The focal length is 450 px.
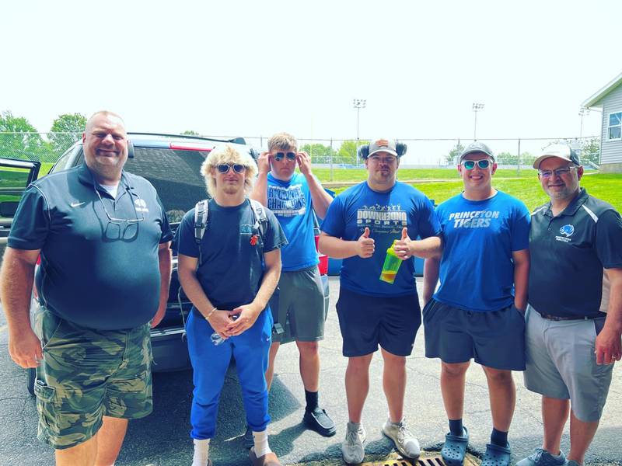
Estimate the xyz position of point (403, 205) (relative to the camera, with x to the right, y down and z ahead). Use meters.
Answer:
(0.60, -0.18, 2.96)

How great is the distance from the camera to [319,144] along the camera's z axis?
78.8 ft

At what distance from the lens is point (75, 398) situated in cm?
227

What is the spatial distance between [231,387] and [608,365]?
2794 mm

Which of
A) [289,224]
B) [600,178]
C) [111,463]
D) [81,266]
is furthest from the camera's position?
[600,178]

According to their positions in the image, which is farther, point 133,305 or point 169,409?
point 169,409

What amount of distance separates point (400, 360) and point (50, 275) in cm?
215

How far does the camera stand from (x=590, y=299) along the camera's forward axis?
2516 mm

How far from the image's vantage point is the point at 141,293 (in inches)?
93.4

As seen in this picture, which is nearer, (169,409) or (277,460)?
(277,460)

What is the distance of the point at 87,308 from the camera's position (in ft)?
7.30

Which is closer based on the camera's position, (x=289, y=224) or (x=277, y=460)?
(x=277, y=460)

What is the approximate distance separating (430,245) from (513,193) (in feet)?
48.4

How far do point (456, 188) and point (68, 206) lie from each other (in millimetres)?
17195

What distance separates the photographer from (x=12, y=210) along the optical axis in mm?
3875

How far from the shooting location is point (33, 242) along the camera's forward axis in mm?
2107

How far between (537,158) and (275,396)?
8.79ft

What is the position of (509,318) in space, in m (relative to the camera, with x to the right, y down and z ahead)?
(1.22, 0.52, 2.77)

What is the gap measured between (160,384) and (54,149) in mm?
17136

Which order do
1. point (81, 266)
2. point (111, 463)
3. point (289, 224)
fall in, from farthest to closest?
point (289, 224), point (111, 463), point (81, 266)

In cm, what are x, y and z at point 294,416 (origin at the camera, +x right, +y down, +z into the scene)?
(-13, 140, 344)

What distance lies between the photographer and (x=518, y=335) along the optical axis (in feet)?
9.07

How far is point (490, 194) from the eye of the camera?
2.91 m
